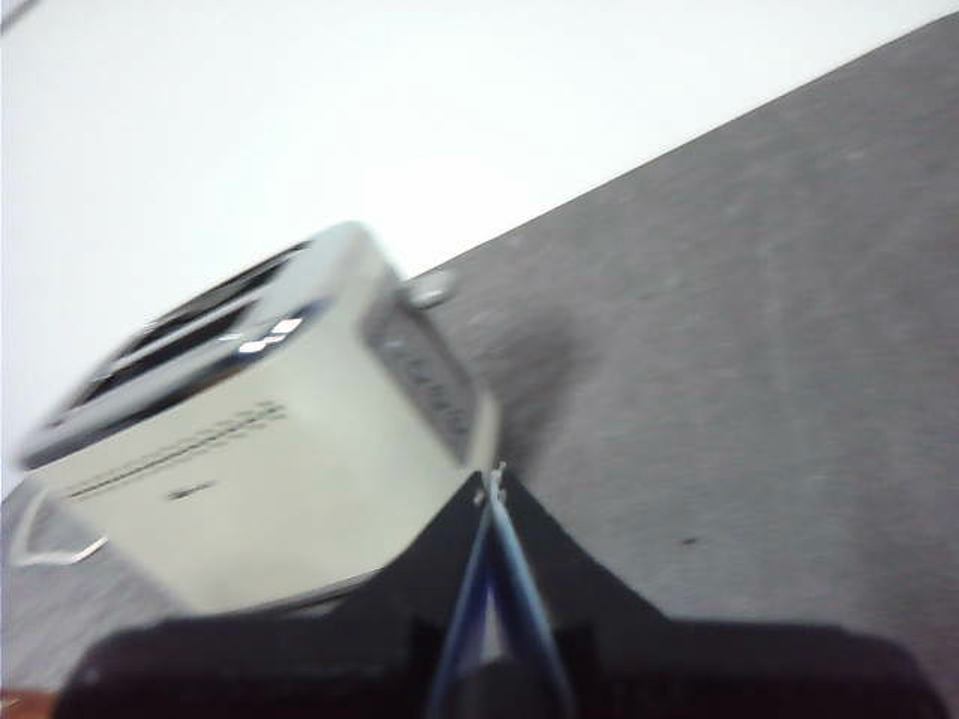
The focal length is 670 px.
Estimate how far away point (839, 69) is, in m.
0.692
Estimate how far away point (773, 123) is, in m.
0.673
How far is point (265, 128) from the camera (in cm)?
79.1
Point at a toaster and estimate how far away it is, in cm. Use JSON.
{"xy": [271, 441], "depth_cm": 35.4}
